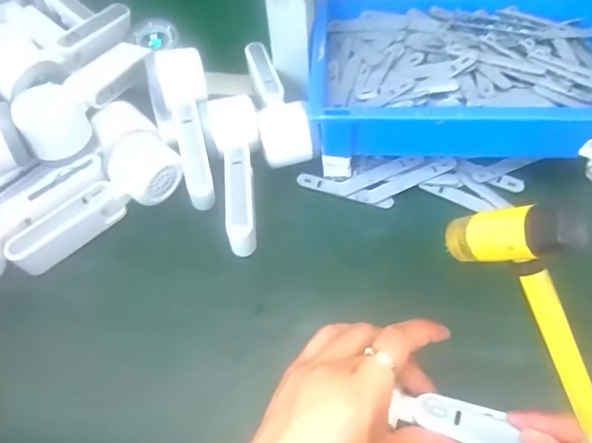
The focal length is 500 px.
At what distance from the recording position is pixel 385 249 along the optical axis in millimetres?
445

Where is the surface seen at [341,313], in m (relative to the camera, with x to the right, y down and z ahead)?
(0.039, 0.077, 0.420)

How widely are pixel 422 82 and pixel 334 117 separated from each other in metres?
0.10

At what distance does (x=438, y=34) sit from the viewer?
19.62 inches

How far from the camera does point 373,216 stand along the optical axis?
467 millimetres

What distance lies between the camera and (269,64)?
53.4 centimetres

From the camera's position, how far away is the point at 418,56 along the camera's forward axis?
499 mm

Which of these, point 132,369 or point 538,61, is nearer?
point 132,369

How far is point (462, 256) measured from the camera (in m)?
0.26

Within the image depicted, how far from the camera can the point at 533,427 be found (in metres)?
0.30

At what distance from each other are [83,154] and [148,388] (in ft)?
0.74

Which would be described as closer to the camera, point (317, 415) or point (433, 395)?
point (317, 415)

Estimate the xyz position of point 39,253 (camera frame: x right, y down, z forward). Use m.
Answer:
(-0.222, 0.028, 0.433)

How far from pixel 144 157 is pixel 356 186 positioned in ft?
0.67

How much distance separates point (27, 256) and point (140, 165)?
12.4 centimetres

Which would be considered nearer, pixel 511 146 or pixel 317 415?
pixel 317 415

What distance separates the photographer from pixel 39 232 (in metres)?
0.43

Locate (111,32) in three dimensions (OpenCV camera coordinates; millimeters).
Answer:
(-198, -203, 536)

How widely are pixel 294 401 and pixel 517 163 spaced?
333mm

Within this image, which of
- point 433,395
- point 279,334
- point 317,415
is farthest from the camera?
point 279,334

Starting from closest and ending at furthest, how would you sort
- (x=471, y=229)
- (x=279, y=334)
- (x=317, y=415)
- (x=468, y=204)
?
(x=471, y=229)
(x=317, y=415)
(x=279, y=334)
(x=468, y=204)

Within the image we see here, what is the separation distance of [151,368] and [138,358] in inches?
0.57

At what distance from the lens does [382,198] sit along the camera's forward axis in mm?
477
